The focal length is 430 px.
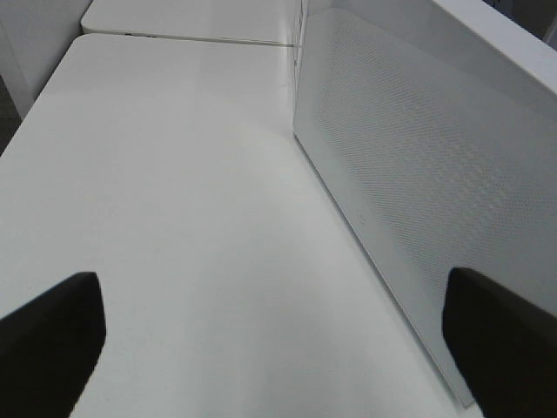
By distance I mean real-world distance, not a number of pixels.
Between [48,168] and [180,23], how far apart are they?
0.357m

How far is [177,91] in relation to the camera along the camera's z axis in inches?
23.45

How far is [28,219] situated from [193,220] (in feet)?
0.539

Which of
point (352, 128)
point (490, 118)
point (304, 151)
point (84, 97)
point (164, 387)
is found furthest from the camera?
point (84, 97)

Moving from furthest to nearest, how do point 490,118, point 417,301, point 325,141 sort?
1. point 325,141
2. point 417,301
3. point 490,118

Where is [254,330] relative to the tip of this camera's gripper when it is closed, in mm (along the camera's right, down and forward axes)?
(-19, 89, 250)

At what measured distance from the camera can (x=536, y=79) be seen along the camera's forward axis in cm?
21.0

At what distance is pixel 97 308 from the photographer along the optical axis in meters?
0.116

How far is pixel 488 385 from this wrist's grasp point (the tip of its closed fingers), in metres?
0.055

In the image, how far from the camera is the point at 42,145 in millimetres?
511

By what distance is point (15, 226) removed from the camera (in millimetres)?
430

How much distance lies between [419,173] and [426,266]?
75 mm

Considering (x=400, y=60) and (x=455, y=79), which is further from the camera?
(x=400, y=60)

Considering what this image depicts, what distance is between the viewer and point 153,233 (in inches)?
17.05

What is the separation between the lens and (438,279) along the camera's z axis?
1.066ft

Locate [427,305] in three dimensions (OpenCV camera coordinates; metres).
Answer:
(0.123, 0.094, 0.352)

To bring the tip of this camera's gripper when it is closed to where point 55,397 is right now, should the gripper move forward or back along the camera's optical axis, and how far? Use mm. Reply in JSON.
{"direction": "back", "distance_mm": 25}

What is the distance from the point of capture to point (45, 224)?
0.434 m

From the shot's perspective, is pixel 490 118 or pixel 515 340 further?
pixel 490 118

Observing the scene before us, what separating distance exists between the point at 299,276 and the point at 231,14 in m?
0.527

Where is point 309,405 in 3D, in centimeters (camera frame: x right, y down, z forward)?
(2.5, 16.5, 33.3)

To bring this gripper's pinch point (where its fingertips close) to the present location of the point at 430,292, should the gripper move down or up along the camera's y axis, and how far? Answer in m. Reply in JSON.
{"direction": "down", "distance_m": 0.049}

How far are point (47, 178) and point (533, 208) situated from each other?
460 mm

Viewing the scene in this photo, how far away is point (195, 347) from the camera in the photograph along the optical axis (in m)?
0.359

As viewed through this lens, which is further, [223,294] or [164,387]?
[223,294]

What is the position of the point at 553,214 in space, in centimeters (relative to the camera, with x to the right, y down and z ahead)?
(14.0, 1.2, 22.0)

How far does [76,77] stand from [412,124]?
1.613ft
